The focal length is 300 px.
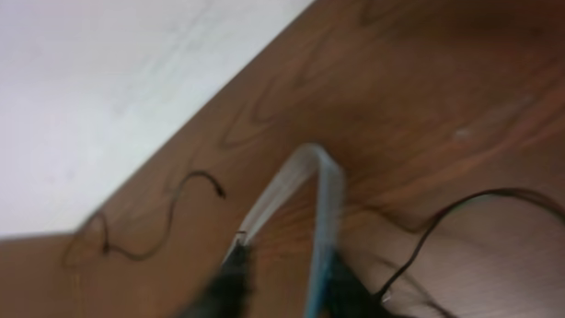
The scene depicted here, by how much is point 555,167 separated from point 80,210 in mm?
1033

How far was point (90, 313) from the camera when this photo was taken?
2.772 feet

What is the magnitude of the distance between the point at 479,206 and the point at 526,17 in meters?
0.214

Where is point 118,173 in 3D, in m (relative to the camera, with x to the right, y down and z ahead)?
(-0.419, 0.038, 0.750)

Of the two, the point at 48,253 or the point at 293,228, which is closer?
the point at 293,228

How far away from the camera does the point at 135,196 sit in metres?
0.755

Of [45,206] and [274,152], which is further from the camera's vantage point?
[45,206]

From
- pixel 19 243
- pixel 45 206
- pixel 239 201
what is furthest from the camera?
pixel 19 243

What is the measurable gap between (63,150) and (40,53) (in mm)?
258

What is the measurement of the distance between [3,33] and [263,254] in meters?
0.469

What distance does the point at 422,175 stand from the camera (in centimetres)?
37.6

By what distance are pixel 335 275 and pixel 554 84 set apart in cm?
37.7

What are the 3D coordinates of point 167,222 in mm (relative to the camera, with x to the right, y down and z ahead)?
(-262, 144, 671)

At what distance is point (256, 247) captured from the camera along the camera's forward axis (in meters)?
0.517

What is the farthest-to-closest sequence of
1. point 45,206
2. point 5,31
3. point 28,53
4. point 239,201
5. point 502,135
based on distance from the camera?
point 45,206, point 239,201, point 28,53, point 5,31, point 502,135

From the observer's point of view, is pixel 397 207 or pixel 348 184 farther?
pixel 348 184

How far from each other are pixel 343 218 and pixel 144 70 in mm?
398

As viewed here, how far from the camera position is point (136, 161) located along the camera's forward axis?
0.729 metres

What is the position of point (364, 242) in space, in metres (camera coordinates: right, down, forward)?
(0.113, 0.115, 0.410)

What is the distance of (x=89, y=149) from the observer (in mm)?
620

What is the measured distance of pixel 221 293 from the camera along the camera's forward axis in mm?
61

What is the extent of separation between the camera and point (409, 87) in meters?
0.395

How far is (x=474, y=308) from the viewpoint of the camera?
33.4cm
